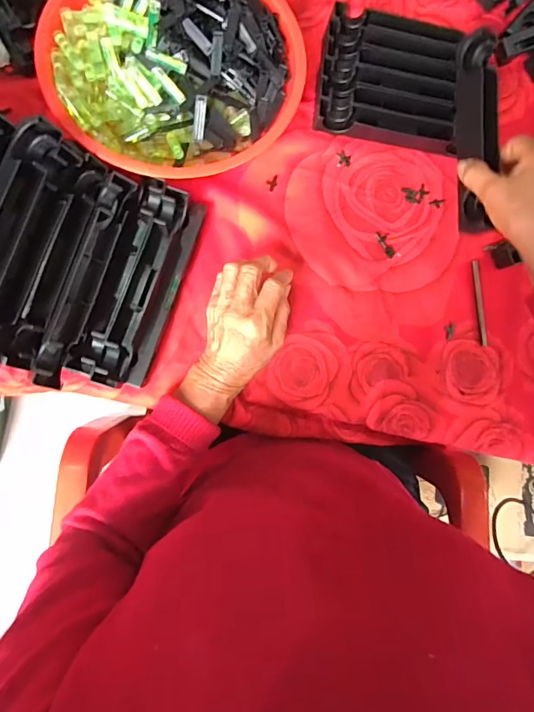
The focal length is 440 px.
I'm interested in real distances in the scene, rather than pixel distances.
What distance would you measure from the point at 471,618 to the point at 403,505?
10.0cm

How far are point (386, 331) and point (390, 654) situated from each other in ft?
1.057

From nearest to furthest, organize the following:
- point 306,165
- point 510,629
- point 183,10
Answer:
point 510,629 < point 183,10 < point 306,165

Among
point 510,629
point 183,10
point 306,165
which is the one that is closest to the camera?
point 510,629

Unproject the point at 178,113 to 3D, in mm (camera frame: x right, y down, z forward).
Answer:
(-90, -247, 418)

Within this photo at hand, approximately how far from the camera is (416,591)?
256 millimetres

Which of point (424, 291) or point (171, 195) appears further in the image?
point (424, 291)

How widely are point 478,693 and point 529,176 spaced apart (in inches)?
13.73

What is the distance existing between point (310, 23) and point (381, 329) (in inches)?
14.80

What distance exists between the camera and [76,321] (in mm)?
393

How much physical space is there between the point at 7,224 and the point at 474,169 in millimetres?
410

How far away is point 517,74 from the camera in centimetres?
52.6

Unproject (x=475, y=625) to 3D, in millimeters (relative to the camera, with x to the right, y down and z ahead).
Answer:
(107, 137, 244)

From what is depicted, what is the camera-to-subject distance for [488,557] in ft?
1.006

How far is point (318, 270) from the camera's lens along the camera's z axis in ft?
1.527

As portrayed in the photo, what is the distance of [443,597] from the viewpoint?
0.257 meters

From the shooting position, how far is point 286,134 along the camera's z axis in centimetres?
47.4

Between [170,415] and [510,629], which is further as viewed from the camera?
[170,415]

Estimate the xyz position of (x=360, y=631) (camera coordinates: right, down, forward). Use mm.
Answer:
(45, 130, 226)

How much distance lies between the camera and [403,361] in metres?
0.490

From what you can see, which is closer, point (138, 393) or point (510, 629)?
point (510, 629)

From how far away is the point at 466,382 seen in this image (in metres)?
0.493

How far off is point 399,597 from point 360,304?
0.297m
